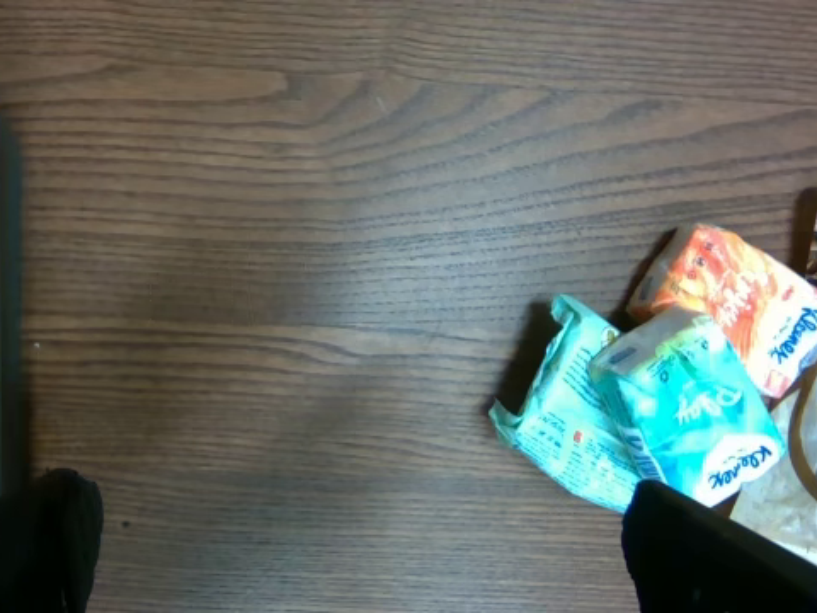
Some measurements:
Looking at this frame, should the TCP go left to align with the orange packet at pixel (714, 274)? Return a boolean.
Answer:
False
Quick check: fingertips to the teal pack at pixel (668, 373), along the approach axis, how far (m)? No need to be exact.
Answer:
0.11 m.
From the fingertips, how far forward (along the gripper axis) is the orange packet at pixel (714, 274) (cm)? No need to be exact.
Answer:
16 cm.
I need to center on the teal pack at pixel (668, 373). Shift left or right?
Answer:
Right.
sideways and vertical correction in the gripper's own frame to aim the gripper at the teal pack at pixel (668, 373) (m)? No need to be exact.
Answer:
0.12 m right, then 0.05 m down.
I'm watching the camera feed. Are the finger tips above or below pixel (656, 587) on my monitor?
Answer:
Above.
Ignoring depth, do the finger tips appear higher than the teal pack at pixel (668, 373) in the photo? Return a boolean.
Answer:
False.
